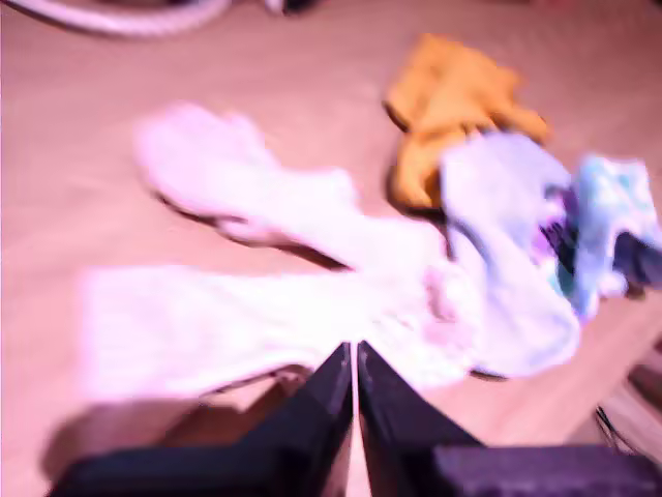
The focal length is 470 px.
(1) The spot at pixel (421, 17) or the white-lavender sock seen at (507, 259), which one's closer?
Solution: The white-lavender sock seen at (507, 259).
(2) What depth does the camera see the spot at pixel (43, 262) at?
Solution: ~258 millimetres.
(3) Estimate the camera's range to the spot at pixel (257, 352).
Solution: ~230 millimetres.
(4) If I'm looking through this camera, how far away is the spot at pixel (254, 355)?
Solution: ~228 millimetres.
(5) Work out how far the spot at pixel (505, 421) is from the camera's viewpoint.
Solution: ~261 millimetres.
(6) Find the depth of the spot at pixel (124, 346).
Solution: ~241 millimetres.
